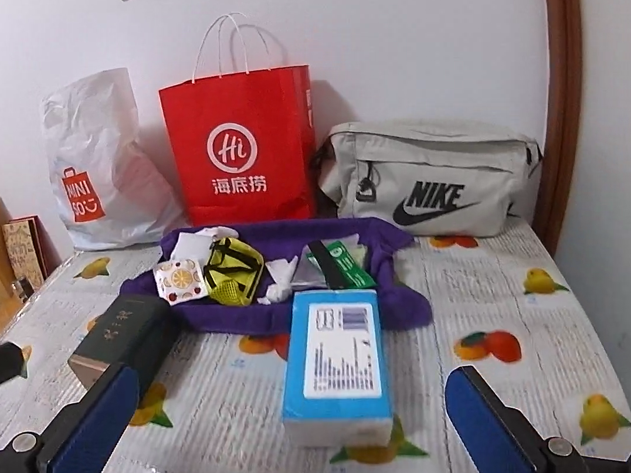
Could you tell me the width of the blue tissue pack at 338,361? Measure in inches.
3.5
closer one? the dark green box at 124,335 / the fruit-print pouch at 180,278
dark green box
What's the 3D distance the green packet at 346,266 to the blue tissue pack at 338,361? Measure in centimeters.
17.5
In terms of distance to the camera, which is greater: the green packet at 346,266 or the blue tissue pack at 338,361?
green packet
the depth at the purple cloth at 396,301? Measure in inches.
15.7
